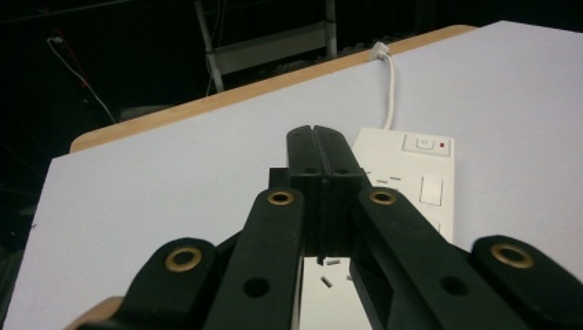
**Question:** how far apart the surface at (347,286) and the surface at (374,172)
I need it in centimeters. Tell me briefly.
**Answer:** Just about 10.2 centimeters.

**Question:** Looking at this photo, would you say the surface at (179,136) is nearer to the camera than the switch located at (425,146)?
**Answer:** no

